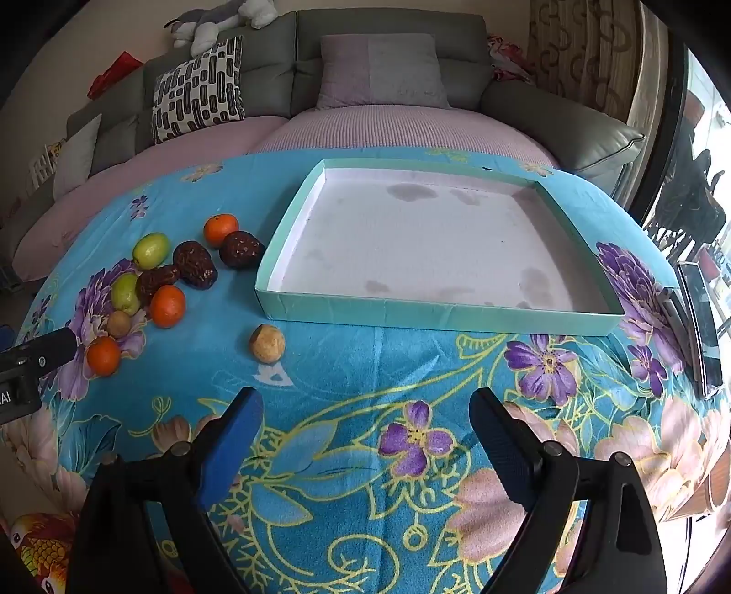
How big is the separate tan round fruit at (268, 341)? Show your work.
Physical size ≈ 2.4 cm
Edges: (258, 360), (276, 327)
Size in the image = √((276 − 258)² + (360 − 327)²) = 38 px
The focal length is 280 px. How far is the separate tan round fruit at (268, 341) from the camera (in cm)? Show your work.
Distance from the camera = focal length × physical size / size in the image = 280 × 2.4 / 38 = 17.7 cm
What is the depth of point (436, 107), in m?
0.658
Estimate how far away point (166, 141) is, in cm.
65.7
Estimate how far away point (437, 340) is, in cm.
18.7
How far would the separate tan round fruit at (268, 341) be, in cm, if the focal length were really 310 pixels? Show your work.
Distance from the camera = focal length × physical size / size in the image = 310 × 2.4 / 38 = 19.6 cm
